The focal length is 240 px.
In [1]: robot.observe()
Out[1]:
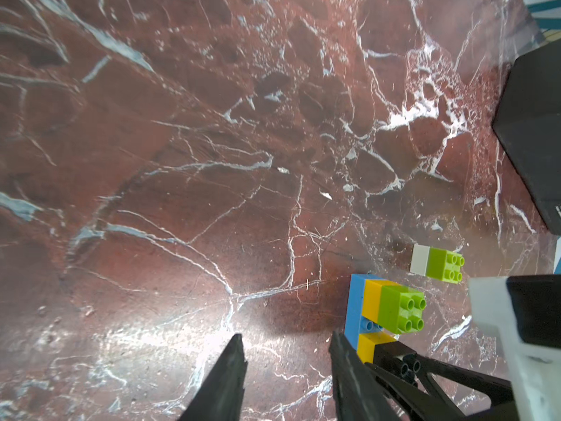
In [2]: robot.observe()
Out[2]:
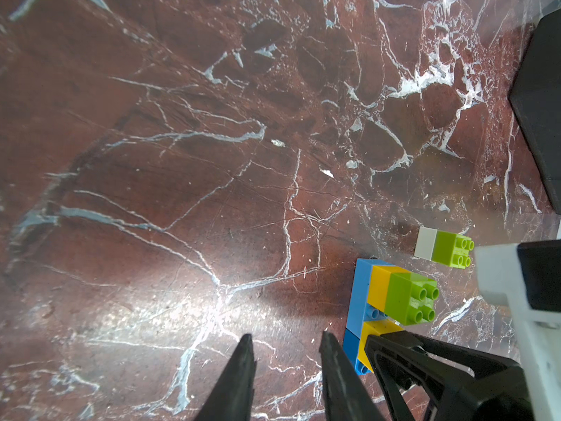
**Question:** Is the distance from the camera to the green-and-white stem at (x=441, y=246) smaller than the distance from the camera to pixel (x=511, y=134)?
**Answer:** yes

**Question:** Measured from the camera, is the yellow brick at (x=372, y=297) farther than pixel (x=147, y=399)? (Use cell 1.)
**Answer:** yes

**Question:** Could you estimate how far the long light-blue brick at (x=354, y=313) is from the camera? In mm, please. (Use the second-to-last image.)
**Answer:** Maybe 230 mm.

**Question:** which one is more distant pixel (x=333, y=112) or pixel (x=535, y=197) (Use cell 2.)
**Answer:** It would be pixel (x=535, y=197).

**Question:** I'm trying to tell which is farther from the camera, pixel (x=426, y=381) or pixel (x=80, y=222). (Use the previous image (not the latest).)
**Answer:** Pixel (x=426, y=381) is farther.

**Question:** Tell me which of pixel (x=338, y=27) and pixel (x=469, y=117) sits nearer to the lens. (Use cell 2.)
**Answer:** That's pixel (x=338, y=27).

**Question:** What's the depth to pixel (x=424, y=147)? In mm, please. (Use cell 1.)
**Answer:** Maybe 284 mm.

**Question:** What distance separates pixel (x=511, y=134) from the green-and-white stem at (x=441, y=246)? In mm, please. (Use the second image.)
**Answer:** About 247 mm apart.

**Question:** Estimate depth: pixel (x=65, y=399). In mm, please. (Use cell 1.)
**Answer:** Around 142 mm.

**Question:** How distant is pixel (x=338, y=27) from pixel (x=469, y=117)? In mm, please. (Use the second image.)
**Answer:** Around 215 mm.

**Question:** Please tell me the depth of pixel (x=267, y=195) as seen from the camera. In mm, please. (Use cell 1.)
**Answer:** Close to 195 mm.

